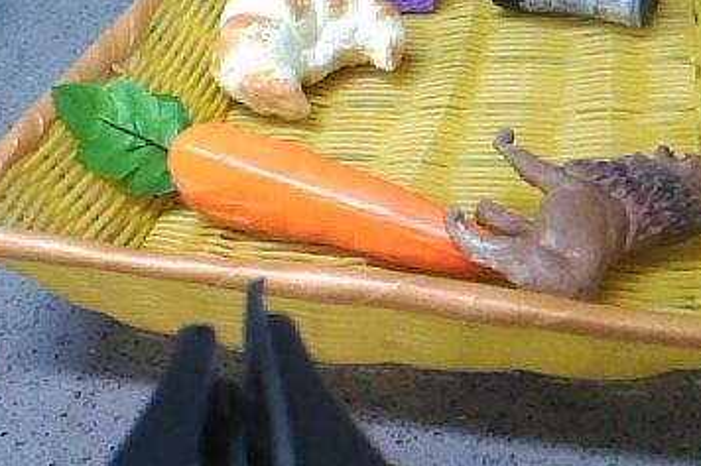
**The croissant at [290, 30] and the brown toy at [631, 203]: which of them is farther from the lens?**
The croissant.

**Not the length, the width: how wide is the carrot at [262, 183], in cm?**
3.2 centimetres.

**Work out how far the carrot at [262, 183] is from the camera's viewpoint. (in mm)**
374 millimetres.

